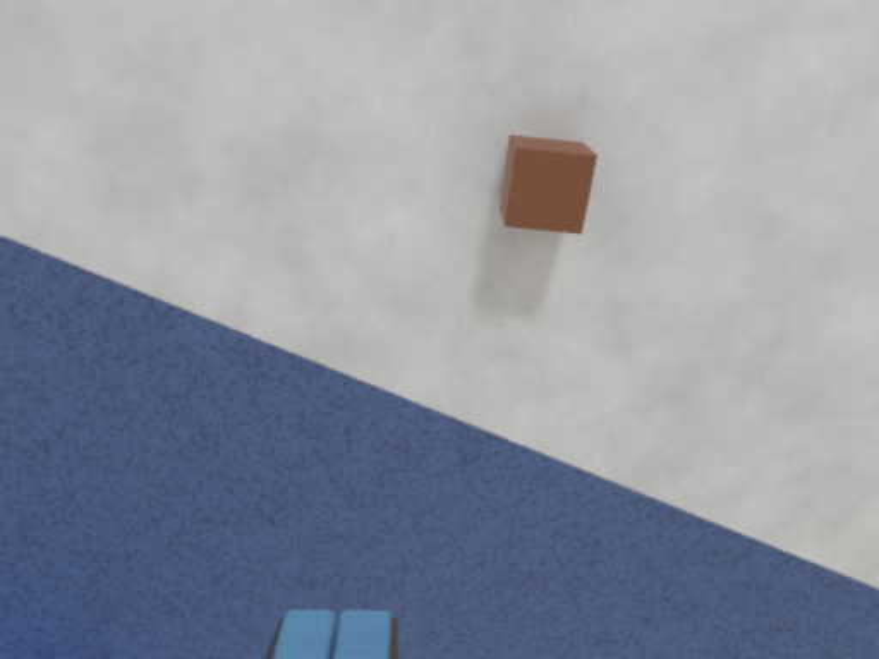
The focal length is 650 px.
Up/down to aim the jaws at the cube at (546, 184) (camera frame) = Up
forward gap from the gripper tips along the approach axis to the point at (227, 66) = 25.3 centimetres
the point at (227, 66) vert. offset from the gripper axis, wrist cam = 9.2 centimetres up
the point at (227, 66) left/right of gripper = Left
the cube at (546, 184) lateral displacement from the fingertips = 6.8 centimetres right
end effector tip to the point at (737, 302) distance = 31.4 centimetres
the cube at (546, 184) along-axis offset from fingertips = 21.5 centimetres
